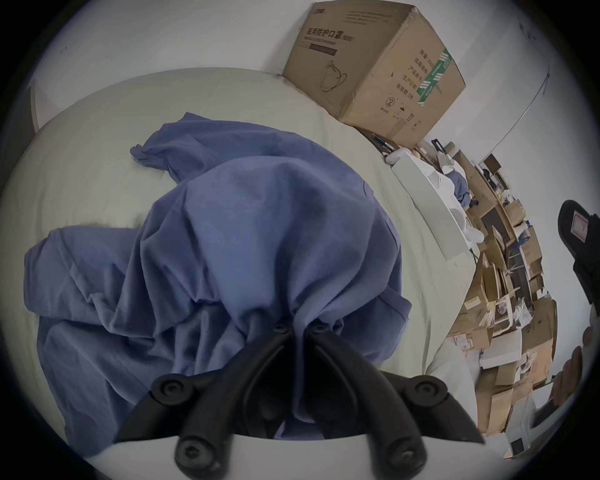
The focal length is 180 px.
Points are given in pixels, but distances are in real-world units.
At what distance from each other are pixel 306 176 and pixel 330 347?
108mm

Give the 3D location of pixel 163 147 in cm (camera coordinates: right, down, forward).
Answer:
(-16.3, -11.0, 15.1)

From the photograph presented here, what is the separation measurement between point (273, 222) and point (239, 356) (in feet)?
0.273

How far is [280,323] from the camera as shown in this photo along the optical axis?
93 millimetres

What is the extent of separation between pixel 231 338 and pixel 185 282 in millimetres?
50

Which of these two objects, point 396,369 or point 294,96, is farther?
point 294,96

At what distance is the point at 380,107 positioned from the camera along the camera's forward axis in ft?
1.473

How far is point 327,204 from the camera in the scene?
11.2cm

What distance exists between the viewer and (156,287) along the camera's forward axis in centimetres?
9.5

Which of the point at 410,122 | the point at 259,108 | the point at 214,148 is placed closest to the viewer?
the point at 214,148

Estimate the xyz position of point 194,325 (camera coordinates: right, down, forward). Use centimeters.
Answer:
(-7.6, 6.1, 10.4)

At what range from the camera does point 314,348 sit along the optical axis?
0.246ft

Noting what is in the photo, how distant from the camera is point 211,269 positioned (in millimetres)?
103

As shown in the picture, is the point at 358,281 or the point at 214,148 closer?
the point at 358,281

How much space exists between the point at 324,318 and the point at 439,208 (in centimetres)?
39.6

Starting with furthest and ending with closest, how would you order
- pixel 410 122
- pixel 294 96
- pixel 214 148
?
pixel 410 122 → pixel 294 96 → pixel 214 148

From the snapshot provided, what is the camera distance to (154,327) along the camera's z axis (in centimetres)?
9.1

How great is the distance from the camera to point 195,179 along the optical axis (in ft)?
0.458

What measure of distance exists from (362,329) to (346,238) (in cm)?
9.3

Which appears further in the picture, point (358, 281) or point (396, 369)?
point (396, 369)

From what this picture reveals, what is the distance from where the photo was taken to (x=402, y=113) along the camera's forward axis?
0.485m

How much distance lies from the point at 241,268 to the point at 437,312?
30.4cm

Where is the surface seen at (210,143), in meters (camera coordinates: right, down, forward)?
(-0.122, -0.130, 0.197)
